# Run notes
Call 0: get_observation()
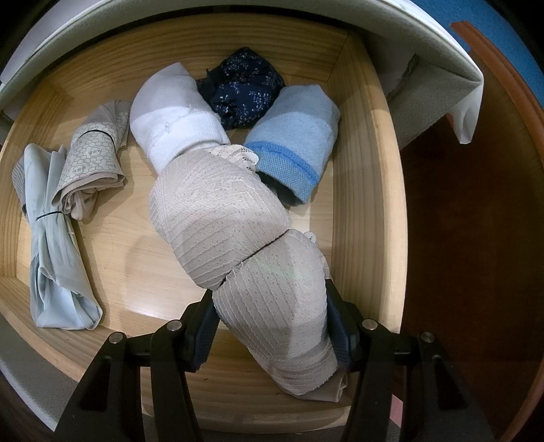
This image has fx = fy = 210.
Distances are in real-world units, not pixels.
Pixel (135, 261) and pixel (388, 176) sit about 181 millimeters from each other.
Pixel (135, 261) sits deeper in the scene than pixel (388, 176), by 46 millimeters.
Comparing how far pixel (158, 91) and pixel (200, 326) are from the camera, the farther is pixel (158, 91).
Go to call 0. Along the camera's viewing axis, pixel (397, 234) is 86 millimeters out.
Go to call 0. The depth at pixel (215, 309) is 87 millimeters.
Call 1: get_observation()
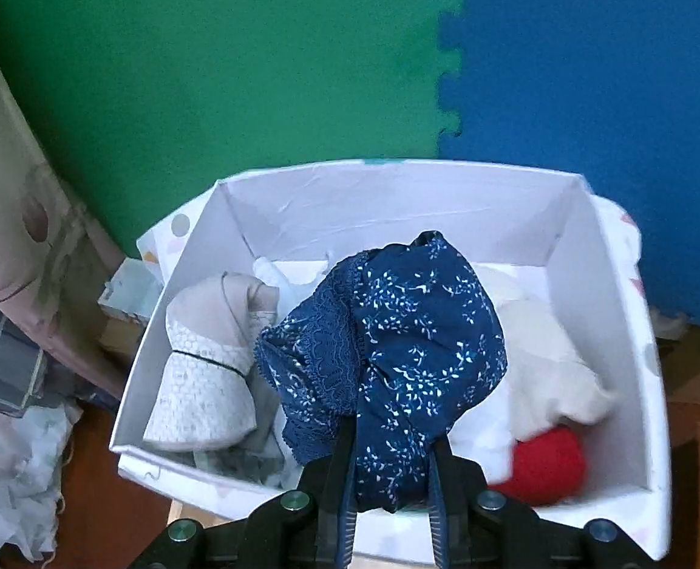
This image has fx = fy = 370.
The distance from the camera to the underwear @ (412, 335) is 105 millimeters.
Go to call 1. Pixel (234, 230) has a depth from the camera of 369 millimeters.
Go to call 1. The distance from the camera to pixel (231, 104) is 496 millimeters.
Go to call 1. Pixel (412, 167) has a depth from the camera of 308 millimeters.
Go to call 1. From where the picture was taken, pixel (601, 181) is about 439 millimeters away.
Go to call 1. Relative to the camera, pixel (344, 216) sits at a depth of 355 millimeters.
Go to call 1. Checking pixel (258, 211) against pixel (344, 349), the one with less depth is pixel (344, 349).
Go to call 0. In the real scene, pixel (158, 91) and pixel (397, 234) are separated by 177 millimeters, point to point.
